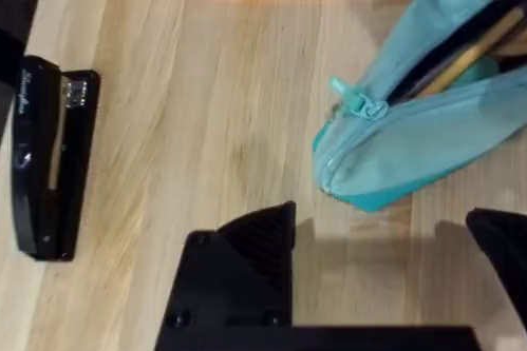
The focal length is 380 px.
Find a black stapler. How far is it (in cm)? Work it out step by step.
Pixel: (51, 158)
Edges: (32, 257), (61, 71)
Size in pixels = √((61 - 32)² + (257 - 71)²) = 188 px
Actual size ≈ 16.6 cm
Distance from the camera = focal length · actual size / size in pixels = 380 · 16.6 / 188 = 33.6 cm
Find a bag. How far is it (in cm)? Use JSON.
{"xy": [457, 125], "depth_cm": 24.0}
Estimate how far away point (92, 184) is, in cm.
36.3
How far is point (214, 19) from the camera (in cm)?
36.9
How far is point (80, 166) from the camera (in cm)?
36.1
